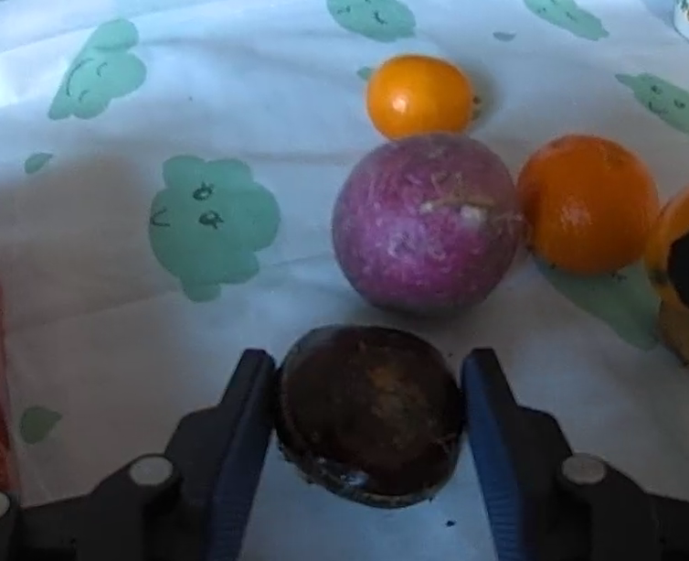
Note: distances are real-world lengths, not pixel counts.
Input: What's the as-the-crow-flies distance from the point at (644, 210) to the point at (672, 480)?
Output: 80 mm
Input: Tell me the distance from the camera to the point at (672, 480).
Output: 123 mm
Input: Give the depth of the point at (71, 333) relative to the camera.
Output: 153 mm
